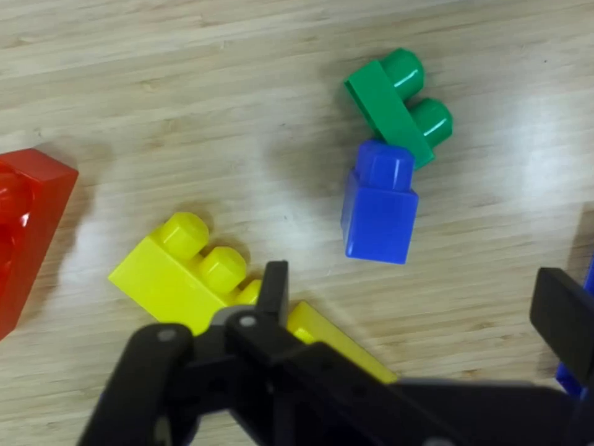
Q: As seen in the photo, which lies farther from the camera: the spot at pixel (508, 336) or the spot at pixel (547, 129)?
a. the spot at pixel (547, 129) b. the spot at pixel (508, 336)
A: b
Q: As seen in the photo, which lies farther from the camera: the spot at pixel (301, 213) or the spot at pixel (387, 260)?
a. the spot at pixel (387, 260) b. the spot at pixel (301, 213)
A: b
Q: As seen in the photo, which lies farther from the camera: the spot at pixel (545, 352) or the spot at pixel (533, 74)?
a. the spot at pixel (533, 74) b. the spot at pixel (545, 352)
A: b
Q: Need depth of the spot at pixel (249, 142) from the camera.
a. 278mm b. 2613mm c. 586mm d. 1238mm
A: a
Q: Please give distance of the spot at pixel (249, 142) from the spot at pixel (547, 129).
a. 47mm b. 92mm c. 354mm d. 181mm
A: d
